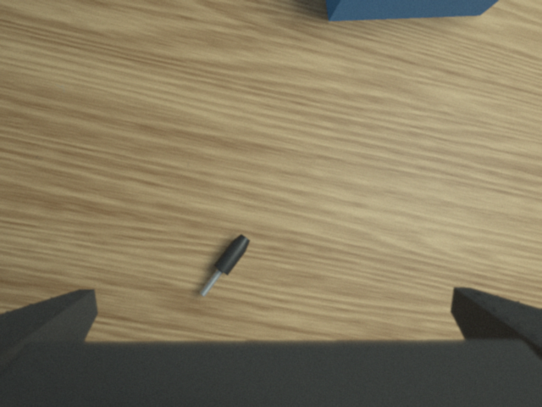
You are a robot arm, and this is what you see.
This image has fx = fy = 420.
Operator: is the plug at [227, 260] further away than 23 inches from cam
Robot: no
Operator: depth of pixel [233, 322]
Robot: 0.253 metres
